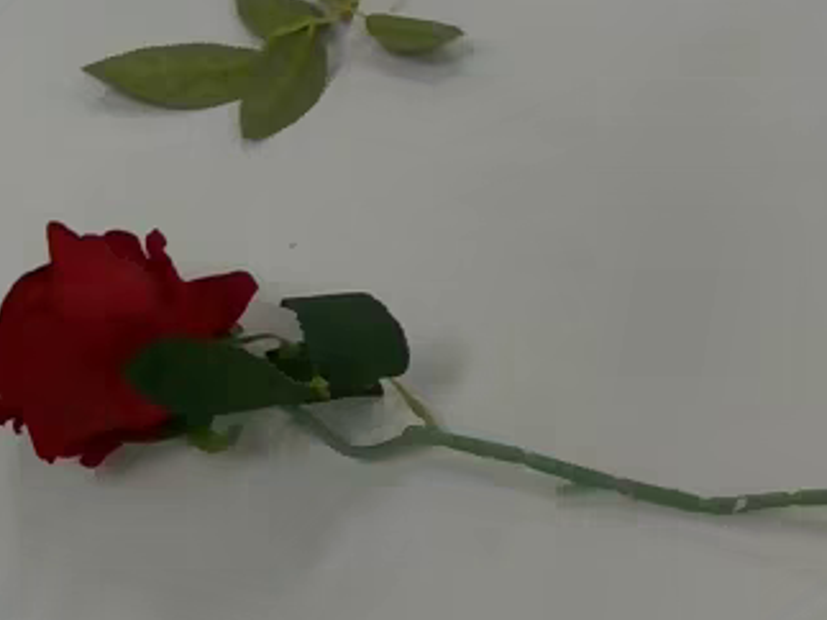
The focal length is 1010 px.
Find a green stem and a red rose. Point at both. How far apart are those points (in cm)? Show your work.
Green stem: at (305, 418), depth ≈ 36.2 cm
Red rose: at (57, 357), depth ≈ 30.5 cm
Gap across the image ≈ 6.5 cm
Depth gap = 36.2 - 30.5 = 5.7 cm
Distance = sqrt(gap across the image^2 + depth gap^2) = sqrt(6.5^2 + 5.7^2) = 8.6 cm
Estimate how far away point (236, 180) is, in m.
0.422
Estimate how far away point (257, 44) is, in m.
0.464
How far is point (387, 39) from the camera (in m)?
0.467
